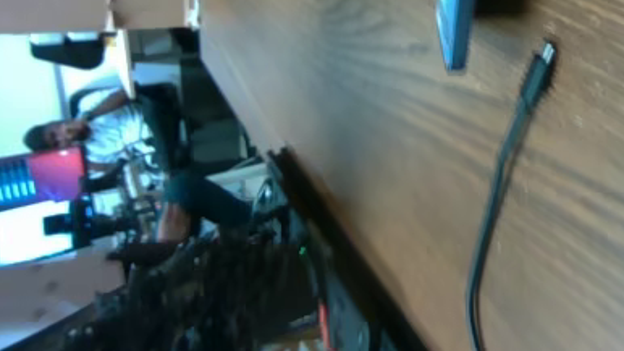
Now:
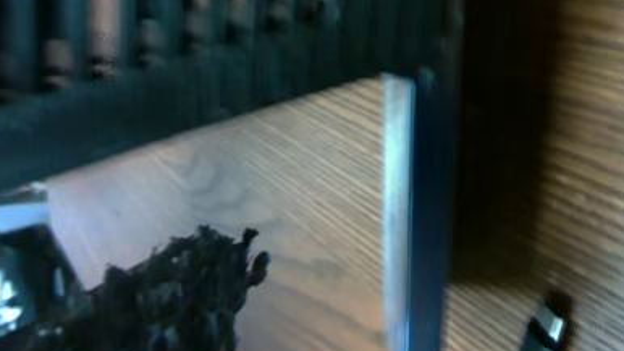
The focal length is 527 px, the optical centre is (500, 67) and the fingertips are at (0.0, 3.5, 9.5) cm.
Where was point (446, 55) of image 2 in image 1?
out of view
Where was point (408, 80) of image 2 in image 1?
out of view
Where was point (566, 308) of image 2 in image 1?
[556, 44]
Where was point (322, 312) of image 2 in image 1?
[413, 81]
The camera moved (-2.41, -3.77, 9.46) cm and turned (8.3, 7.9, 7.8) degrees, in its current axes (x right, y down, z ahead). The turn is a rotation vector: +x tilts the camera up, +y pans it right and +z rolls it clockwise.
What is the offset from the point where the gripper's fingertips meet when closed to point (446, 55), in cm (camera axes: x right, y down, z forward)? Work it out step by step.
Match in image 1: out of view, so can't triangulate
Estimated depth ≈ 7.5 cm
Right of the camera = (x − centre x) × depth / focal length = (446 − 500) × 7.5 / 527 = -0.8 cm
Down from the camera = (y − centre y) × depth / focal length = (55 − 67) × 7.5 / 527 = -0.2 cm
Offset = (right, down, depth) − fingertips = (-0.8, -0.2, 7.5) − (0.0, 3.5, 9.5) = (-0.8, -3.7, -2.0) cm
Is that point where the fingertips would close? no
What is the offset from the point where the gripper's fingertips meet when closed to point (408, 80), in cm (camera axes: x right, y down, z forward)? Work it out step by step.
Match in image 1: out of view, so can't triangulate
Estimated depth ≈ 7.5 cm
Right of the camera = (x − centre x) × depth / focal length = (408 − 500) × 7.5 / 527 = -1.3 cm
Down from the camera = (y − centre y) × depth / focal length = (80 − 67) × 7.5 / 527 = 0.2 cm
Offset = (right, down, depth) − fingertips = (-1.3, 0.2, 7.5) − (0.0, 3.5, 9.5) = (-1.3, -3.3, -2.0) cm
Is that point where the fingertips would close? no
